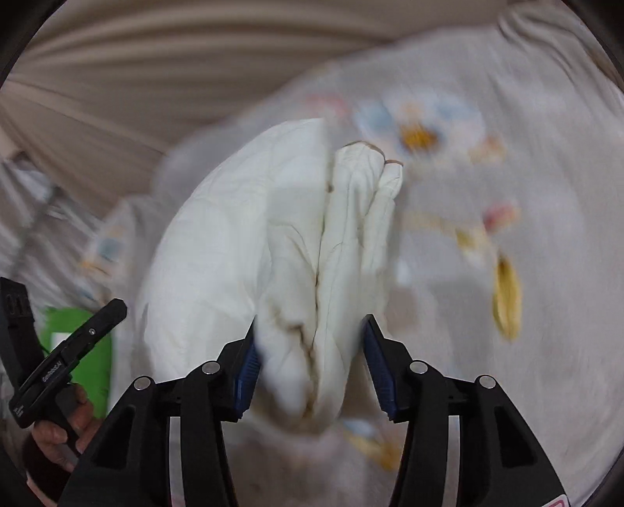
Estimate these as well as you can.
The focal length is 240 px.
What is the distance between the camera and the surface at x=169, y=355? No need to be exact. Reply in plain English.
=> Roughly 14 cm.
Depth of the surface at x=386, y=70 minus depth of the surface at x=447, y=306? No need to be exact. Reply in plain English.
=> 13 cm, approximately.
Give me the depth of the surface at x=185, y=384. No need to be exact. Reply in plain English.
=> 7 cm.
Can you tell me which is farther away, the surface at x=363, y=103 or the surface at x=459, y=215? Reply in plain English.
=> Probably the surface at x=363, y=103.
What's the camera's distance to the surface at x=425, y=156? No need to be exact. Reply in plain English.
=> Looks like 24 cm.
